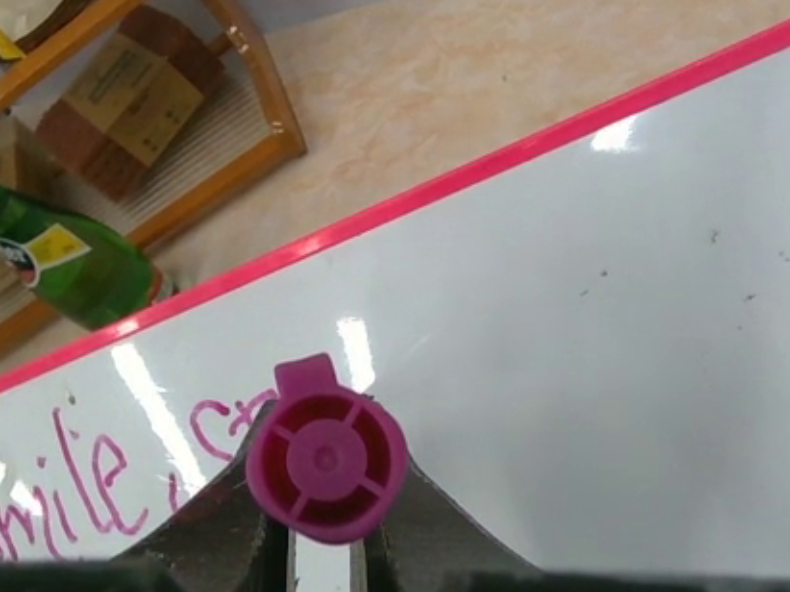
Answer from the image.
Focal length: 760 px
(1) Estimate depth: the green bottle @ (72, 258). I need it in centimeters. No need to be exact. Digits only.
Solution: 48
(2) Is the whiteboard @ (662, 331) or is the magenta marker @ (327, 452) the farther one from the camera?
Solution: whiteboard
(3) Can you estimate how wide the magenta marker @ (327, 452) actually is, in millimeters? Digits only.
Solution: 17
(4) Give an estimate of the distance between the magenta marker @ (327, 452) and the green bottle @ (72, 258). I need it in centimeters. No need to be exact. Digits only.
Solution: 44
